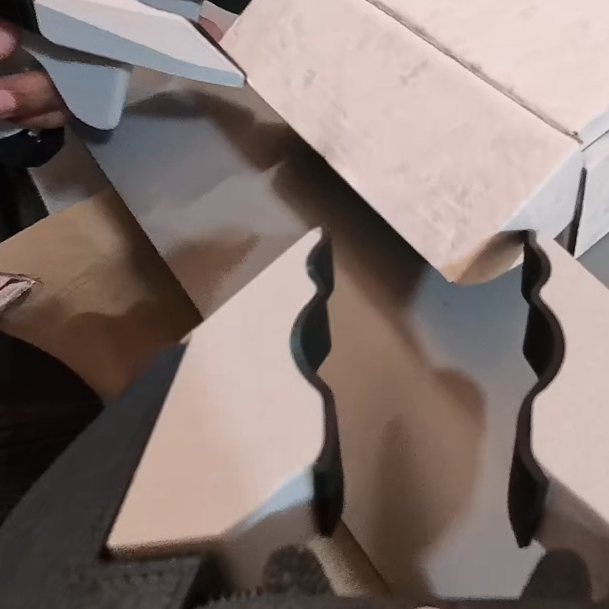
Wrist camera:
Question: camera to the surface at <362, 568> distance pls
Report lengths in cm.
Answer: 18.1cm

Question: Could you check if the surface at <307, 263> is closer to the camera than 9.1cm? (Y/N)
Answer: N

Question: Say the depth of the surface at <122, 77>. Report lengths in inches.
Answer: 8.4in

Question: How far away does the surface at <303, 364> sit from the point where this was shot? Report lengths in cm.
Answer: 9.4cm

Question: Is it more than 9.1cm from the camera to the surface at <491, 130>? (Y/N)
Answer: Y

